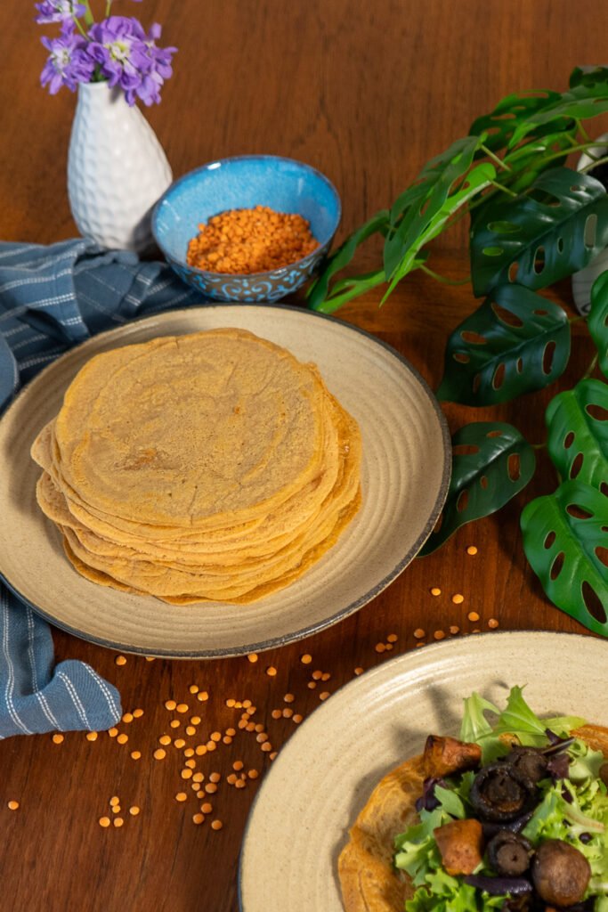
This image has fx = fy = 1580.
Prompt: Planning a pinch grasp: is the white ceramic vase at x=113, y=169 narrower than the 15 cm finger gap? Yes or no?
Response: yes

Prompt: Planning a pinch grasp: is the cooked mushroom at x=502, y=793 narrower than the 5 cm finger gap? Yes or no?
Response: yes

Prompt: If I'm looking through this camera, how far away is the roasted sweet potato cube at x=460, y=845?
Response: around 79.1 cm

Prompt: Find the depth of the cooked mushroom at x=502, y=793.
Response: around 80.4 cm

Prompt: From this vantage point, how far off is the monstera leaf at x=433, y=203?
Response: around 97.7 cm

